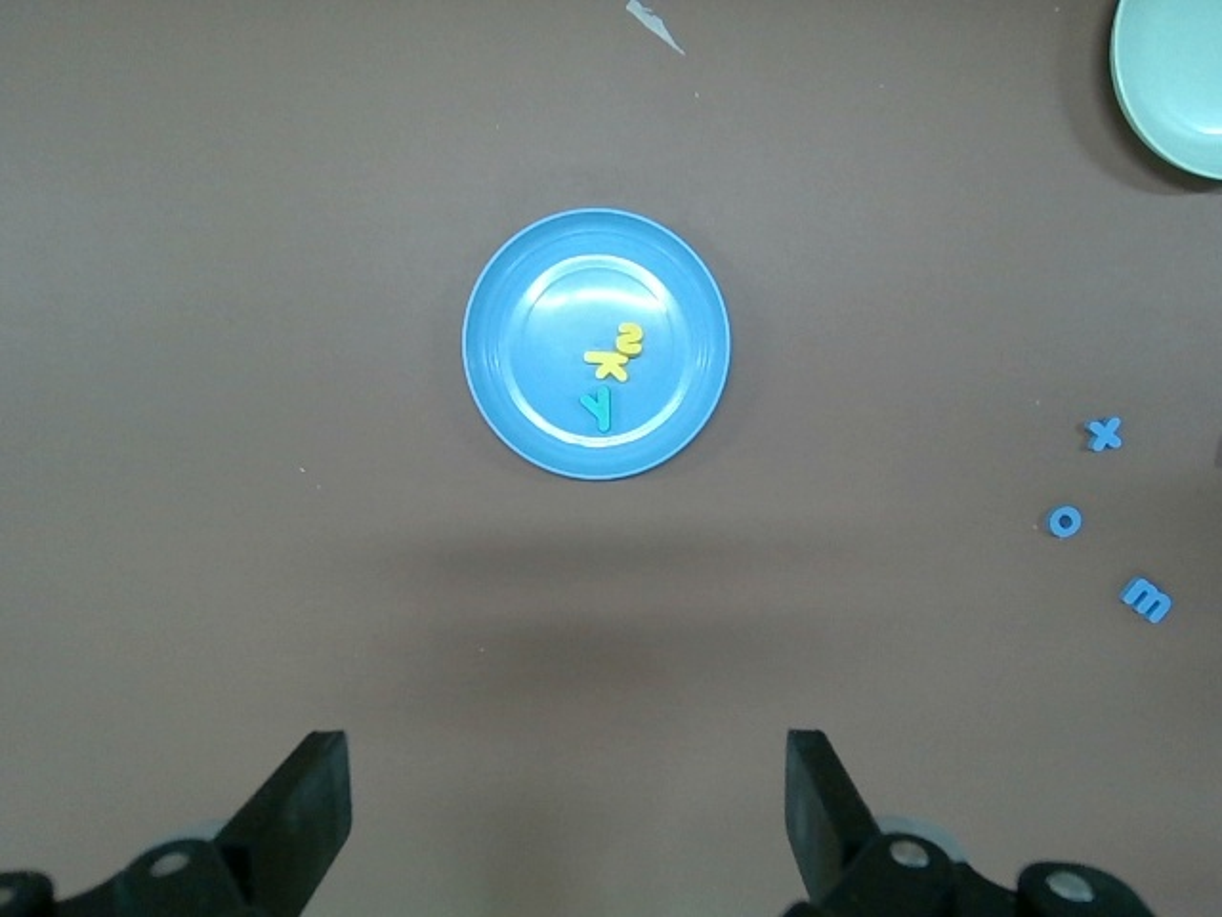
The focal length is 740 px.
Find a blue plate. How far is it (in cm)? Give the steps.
Position in the image: (596, 329)
Edges: (501, 249), (690, 438)
Size in the image = sqrt((690 - 501)^2 + (438 - 249)^2) = 267 px
True size ≈ 19.7 cm
Depth = focal length * true size / size in the image = 740 * 19.7 / 267 = 54.6 cm
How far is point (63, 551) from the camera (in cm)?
58.9
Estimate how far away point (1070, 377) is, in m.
0.575
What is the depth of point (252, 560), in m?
0.591
